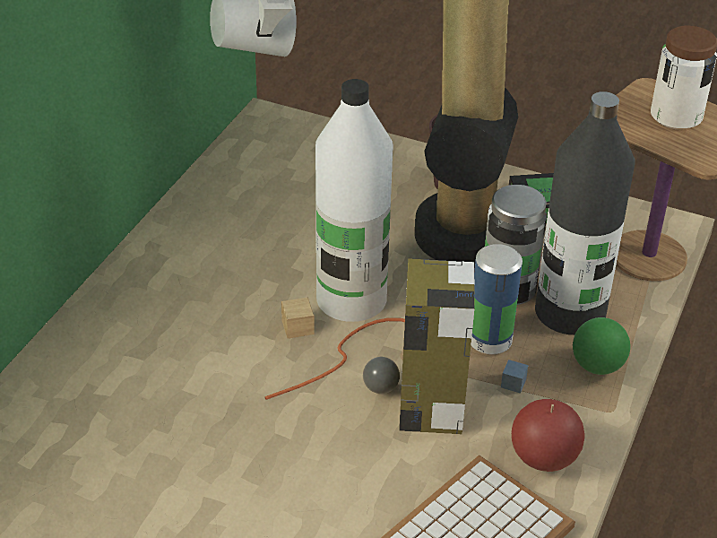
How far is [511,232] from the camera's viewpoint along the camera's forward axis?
1550 millimetres

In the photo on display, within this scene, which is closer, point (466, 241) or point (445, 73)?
point (445, 73)

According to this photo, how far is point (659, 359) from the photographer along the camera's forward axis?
5.132 ft

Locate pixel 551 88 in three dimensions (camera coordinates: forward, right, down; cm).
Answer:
(324.7, 47.9, -44.8)

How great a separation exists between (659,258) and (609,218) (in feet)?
0.792

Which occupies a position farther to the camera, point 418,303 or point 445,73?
point 445,73

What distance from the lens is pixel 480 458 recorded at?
1423 mm

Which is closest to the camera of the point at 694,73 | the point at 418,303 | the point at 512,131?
the point at 418,303

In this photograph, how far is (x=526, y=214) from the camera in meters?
1.539

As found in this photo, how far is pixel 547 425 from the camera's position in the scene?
1.386 m

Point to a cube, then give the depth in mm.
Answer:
(513, 376), 1505 mm

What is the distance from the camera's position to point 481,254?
4.914ft

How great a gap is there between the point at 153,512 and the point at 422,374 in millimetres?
320

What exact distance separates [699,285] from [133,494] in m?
1.614

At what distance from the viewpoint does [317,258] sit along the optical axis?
1580mm

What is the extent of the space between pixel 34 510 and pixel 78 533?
59 mm

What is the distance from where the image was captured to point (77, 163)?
1.561m

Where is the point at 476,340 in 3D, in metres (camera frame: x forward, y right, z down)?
(1.555, 0.140, 0.085)
